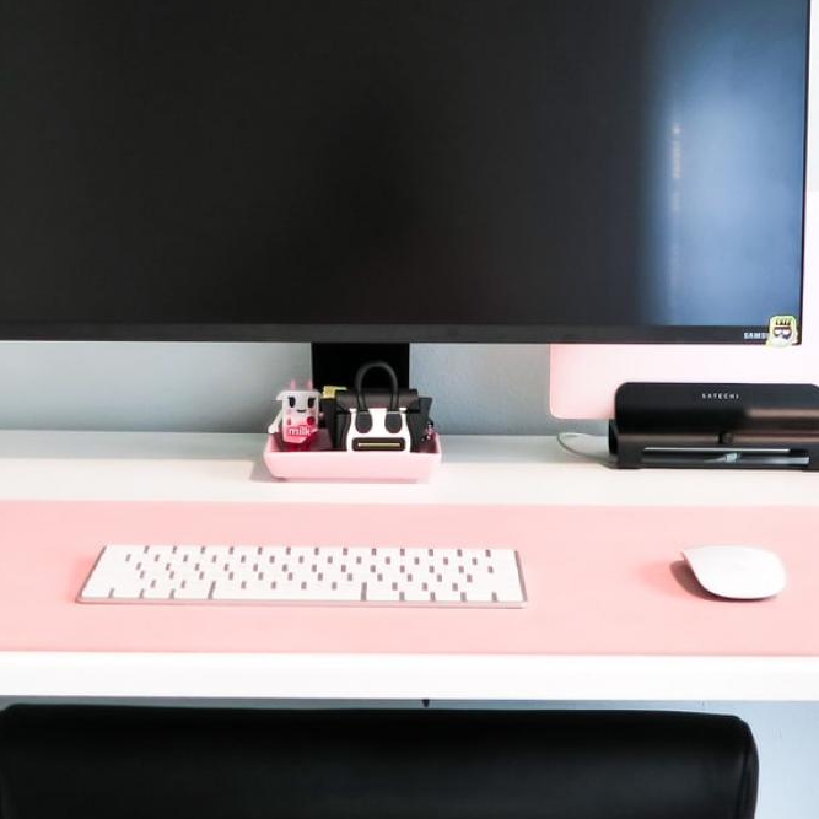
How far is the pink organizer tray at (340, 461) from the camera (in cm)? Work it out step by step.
Edges: (262, 459), (440, 461)
Real size ~ 15.8 cm
Apparent size = sqrt((440 - 262)**2 + (461 - 459)**2) = 178 px
Focal length ~ 1470 px
Depth = focal length * real size / apparent size = 1470 * 15.8 / 178 = 130.5 cm
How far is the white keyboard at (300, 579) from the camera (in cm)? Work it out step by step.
Edges: (89, 574), (523, 576)
Real size ~ 30.2 cm
Apparent size = sqrt((523 - 89)**2 + (576 - 574)**2) = 434 px
Depth = focal length * real size / apparent size = 1470 * 30.2 / 434 = 102.3 cm
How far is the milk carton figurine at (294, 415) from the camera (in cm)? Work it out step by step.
Edges: (294, 380), (294, 449)
Real size ~ 6.3 cm
Apparent size = 449 - 380 = 69 px
Depth = focal length * real size / apparent size = 1470 * 6.3 / 69 = 134.2 cm
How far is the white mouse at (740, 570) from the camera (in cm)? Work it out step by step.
Edges: (685, 569), (785, 570)
Real size ~ 6.8 cm
Apparent size = sqrt((785 - 685)**2 + (570 - 569)**2) = 100 px
Depth = focal length * real size / apparent size = 1470 * 6.8 / 100 = 100.0 cm
